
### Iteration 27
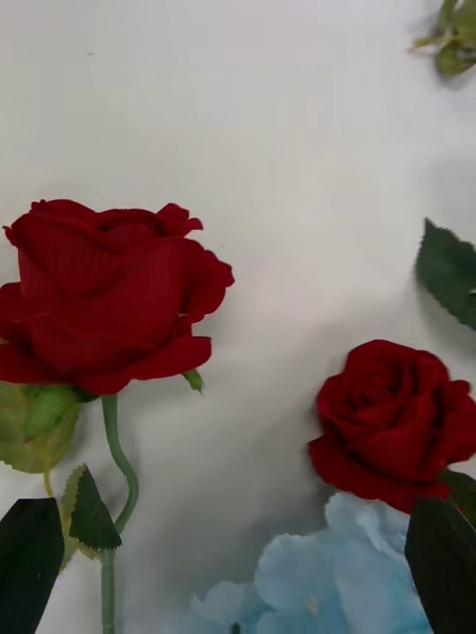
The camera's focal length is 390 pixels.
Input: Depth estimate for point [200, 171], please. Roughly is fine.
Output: 20 cm.

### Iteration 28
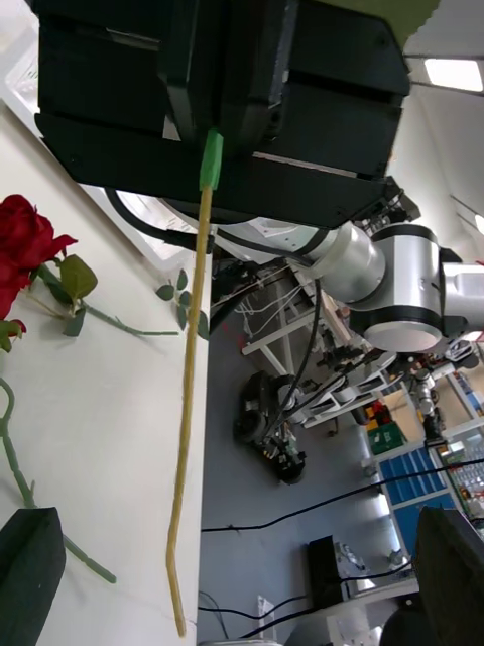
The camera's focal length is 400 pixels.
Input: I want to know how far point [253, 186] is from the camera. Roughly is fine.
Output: 13 cm.
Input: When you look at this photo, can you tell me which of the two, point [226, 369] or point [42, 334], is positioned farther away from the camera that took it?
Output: Point [226, 369].
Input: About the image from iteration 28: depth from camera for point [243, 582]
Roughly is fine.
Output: 174 cm.
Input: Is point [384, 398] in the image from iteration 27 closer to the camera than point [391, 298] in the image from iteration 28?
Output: Yes.

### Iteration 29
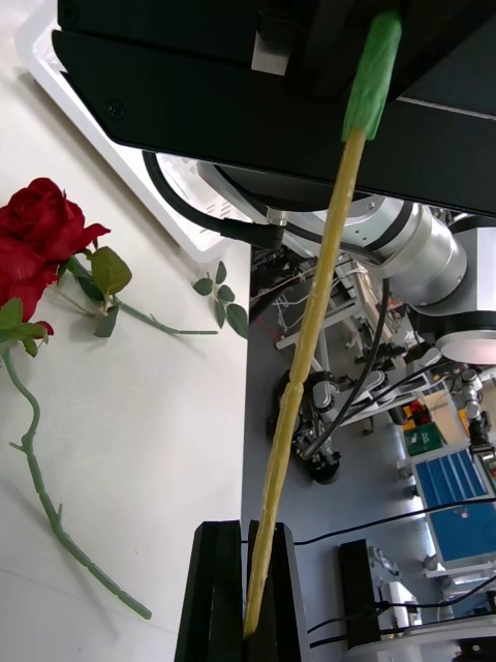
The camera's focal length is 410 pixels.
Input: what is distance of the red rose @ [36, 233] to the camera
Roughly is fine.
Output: 31 cm.
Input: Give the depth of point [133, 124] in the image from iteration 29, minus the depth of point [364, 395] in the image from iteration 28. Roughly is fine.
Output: -258 cm.
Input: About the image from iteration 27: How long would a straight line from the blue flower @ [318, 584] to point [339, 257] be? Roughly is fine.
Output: 17 cm.
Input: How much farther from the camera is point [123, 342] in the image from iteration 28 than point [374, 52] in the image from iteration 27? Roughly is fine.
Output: 29 cm.
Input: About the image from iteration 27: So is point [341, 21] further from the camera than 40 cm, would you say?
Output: No.
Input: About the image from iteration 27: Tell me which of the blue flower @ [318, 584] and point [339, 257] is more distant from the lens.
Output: Point [339, 257].
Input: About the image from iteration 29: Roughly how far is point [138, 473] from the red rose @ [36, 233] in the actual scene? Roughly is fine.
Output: 23 cm.
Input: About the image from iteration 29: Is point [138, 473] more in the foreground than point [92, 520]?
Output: No.
